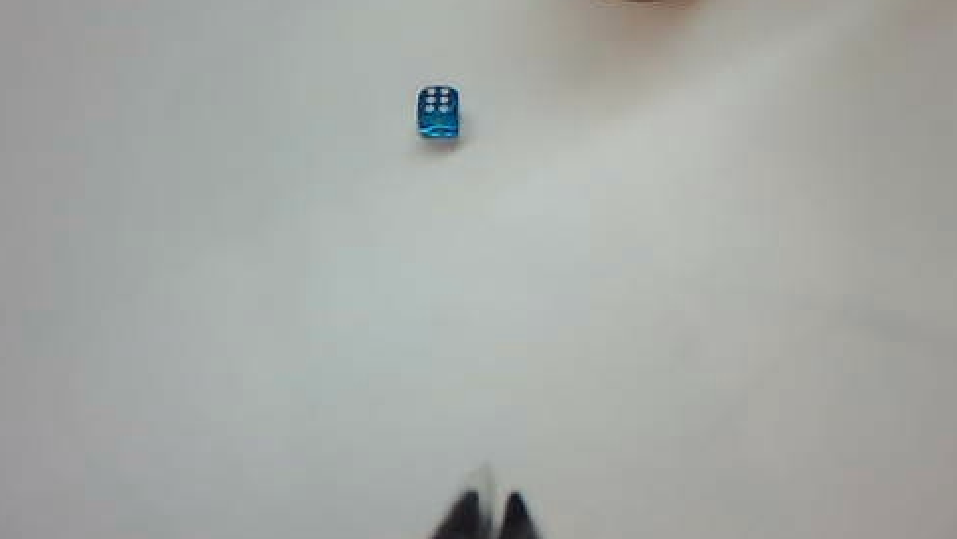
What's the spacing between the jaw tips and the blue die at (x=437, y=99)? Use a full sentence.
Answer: The gap between the jaw tips and the blue die at (x=437, y=99) is about 180 mm.
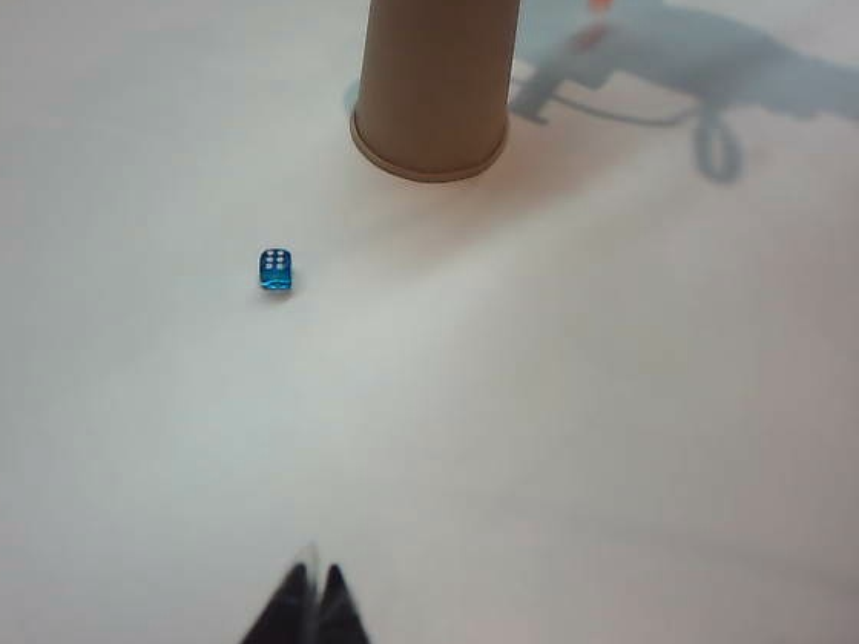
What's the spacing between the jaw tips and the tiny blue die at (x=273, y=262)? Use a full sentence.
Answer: The gap between the jaw tips and the tiny blue die at (x=273, y=262) is about 179 mm.
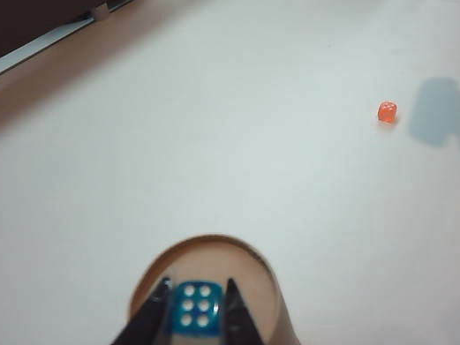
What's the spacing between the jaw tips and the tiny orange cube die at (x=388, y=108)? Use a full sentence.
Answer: The gap between the jaw tips and the tiny orange cube die at (x=388, y=108) is about 264 mm.
